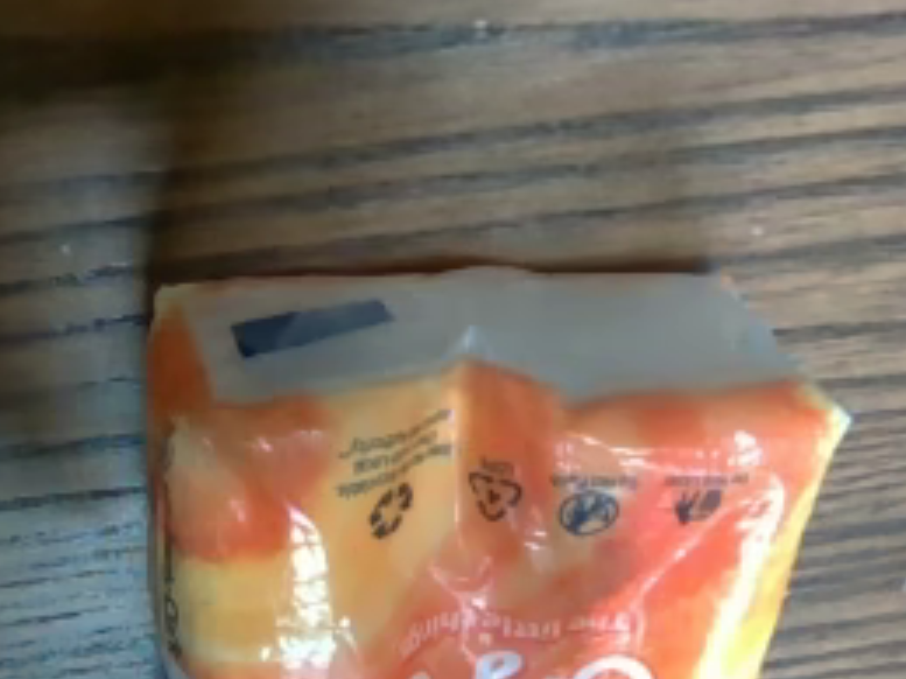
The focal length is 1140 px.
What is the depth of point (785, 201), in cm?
10.4
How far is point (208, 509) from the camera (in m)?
0.084
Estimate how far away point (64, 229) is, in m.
0.095
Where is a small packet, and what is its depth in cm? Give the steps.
Location: (456, 635)
Endpoints: (165, 656), (773, 619)
Size in pixels = sqrt((773 - 165)^2 + (656 - 619)^2) = 609 px
True size: about 5.2 cm
Depth = focal length * true size / size in pixels = 1140 * 5.2 / 609 = 9.7 cm
